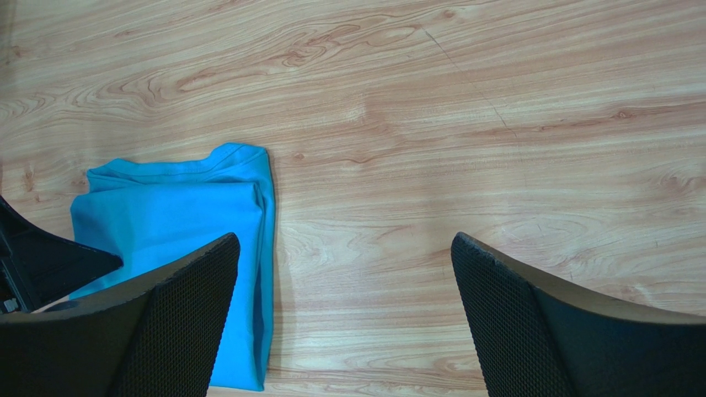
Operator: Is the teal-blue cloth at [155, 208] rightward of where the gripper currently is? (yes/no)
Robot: no
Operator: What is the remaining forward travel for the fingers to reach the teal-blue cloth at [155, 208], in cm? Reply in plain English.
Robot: I'd say 13.1 cm.
